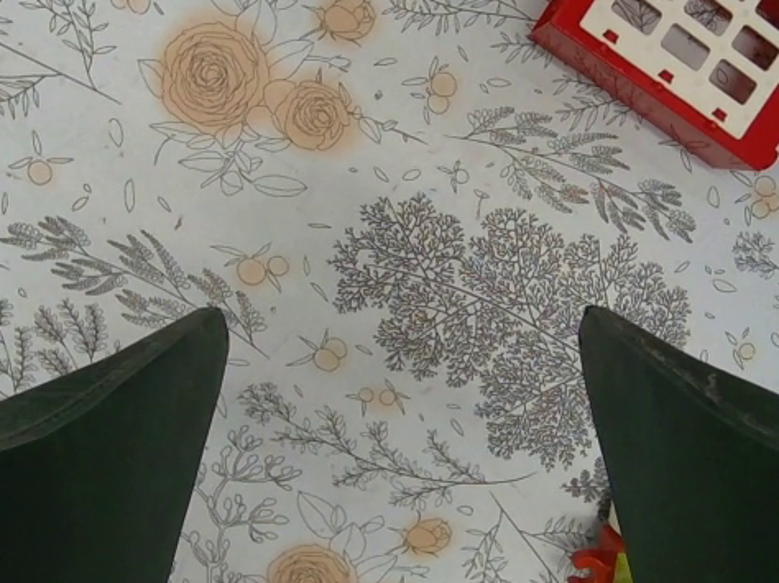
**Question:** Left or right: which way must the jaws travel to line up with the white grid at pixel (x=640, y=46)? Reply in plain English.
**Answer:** Confirmed: right.

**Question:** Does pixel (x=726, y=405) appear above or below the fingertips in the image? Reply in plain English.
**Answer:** In the image, pixel (x=726, y=405) is below the fingertips.

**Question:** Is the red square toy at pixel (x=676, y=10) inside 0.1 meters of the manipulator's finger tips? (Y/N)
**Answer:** N

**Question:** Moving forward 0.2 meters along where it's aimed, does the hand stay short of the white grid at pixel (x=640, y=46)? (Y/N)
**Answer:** N

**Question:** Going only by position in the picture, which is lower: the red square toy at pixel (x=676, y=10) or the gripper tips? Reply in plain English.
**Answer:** In the picture, the gripper tips appear lower than the red square toy at pixel (x=676, y=10).

